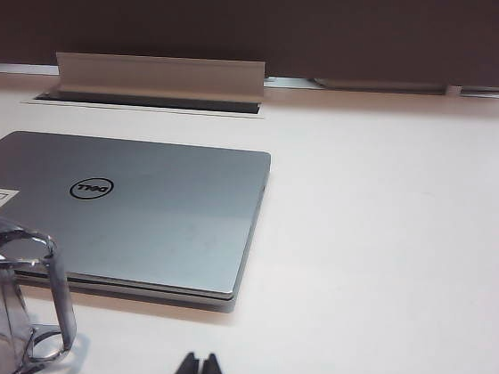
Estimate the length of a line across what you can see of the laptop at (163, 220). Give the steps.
Physical span ≈ 23.4 cm
Endpoints: (4, 199), (253, 233)
Span in the image = √((253 − 4)² + (233 − 199)²) = 251 px
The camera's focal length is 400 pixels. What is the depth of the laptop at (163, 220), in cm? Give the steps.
Depth = focal length × physical span / span in the image = 400 × 23.4 / 251 = 37.3 cm
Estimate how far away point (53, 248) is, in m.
0.209
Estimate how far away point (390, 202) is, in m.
0.413
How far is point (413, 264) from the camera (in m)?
0.335
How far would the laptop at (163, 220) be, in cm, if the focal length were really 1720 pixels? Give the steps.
Depth = focal length × physical span / span in the image = 1720 × 23.4 / 251 = 160.4 cm
